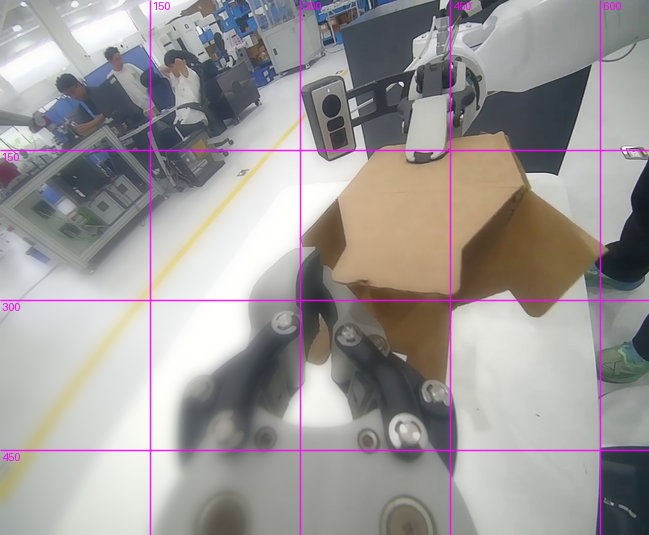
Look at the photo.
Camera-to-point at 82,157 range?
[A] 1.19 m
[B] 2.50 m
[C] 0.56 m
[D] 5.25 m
[B] 2.50 m
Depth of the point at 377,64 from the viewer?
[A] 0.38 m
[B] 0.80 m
[B] 0.80 m
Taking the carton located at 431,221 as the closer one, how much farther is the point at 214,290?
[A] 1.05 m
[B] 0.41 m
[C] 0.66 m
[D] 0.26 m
[B] 0.41 m
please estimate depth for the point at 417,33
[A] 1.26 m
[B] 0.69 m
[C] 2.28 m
[B] 0.69 m
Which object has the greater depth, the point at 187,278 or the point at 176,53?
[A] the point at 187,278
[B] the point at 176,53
[B] the point at 176,53
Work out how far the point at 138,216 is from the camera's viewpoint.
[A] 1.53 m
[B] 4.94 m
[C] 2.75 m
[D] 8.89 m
[C] 2.75 m
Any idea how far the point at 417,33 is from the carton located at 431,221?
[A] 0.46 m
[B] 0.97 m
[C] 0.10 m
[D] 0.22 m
[B] 0.97 m
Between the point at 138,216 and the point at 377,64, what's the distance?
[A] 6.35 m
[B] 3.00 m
[B] 3.00 m
